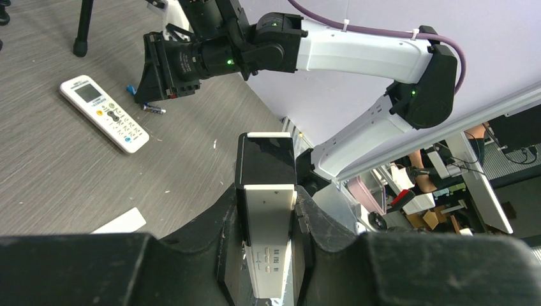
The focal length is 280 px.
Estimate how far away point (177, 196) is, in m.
0.463
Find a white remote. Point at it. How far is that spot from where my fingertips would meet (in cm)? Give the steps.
Where the fingertips would meet: pixel (264, 187), depth ≈ 14.9 cm
White remote: pixel (105, 113), depth ≈ 40.5 cm
Ahead = object depth − fingertip depth = 40.5 − 14.9 = 25.6 cm
Right of the fingertips ≈ -24.1 cm
Down from the fingertips ≈ -7.7 cm
Straight-line distance = √(ahead² + right² + down²) = √(25.6² + (-24.1)² + (-7.7)²) = 36.0 cm
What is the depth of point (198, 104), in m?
0.604
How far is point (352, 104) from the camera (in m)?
0.816
